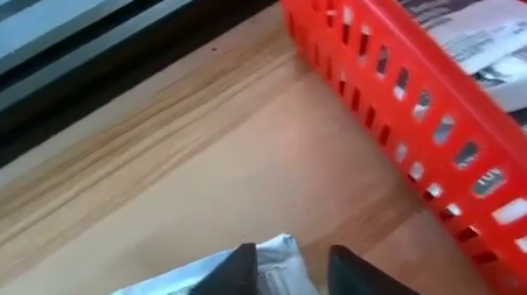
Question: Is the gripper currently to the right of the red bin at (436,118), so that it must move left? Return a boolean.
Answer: False

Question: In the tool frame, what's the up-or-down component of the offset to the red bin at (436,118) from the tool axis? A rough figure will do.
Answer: Offset is 5 cm up.

